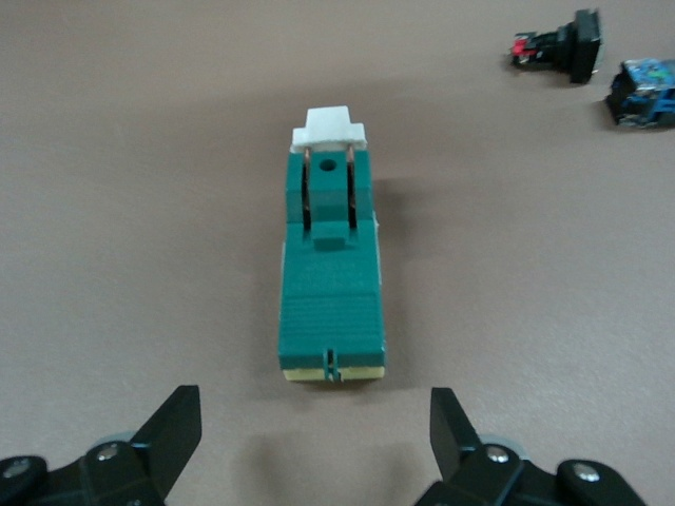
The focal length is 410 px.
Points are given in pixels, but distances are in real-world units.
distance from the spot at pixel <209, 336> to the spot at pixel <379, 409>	9 cm
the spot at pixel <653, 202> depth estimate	24 cm
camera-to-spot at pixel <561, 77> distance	32 cm
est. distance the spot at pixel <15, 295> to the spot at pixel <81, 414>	9 cm
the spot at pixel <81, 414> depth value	18 cm
